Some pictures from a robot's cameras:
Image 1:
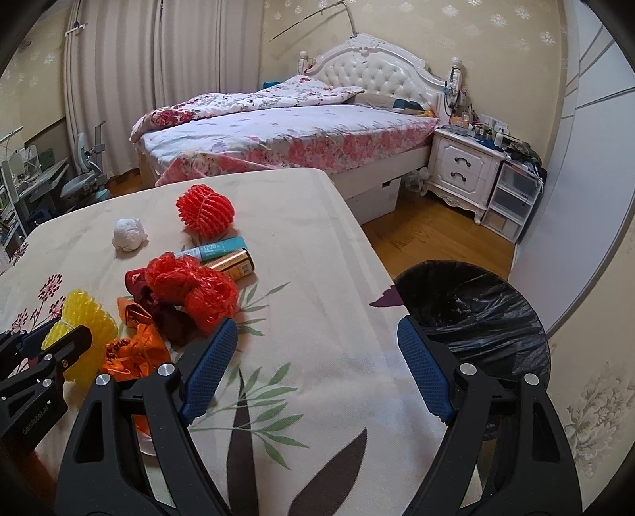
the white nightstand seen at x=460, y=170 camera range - 56.9 inches
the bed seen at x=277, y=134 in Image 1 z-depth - 28.7 inches
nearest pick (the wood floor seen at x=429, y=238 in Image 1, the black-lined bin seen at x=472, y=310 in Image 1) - the black-lined bin
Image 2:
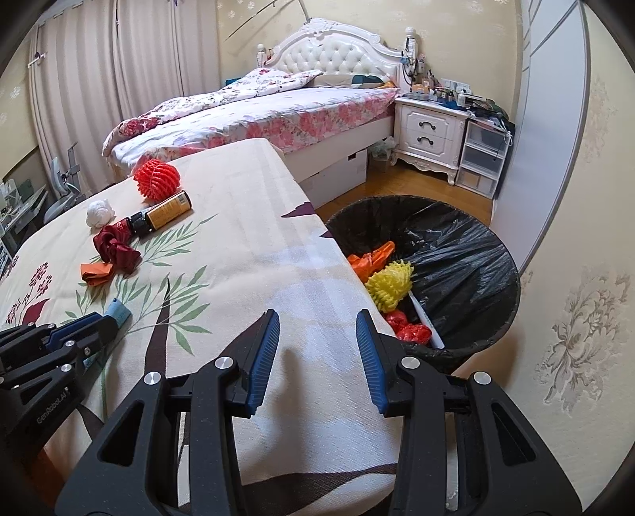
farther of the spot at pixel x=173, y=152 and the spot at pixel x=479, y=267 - the spot at pixel x=173, y=152
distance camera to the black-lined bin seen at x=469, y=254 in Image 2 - 12.0 inches
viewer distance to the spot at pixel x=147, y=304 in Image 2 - 6.1 inches
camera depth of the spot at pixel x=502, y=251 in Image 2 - 10.7 inches
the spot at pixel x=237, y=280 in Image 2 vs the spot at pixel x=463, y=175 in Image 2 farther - the spot at pixel x=463, y=175 in Image 2
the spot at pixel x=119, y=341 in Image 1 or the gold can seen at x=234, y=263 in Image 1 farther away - the gold can seen at x=234, y=263 in Image 1
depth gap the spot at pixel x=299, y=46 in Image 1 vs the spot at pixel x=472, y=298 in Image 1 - 74.3 inches
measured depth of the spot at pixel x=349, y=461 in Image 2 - 3.3 inches
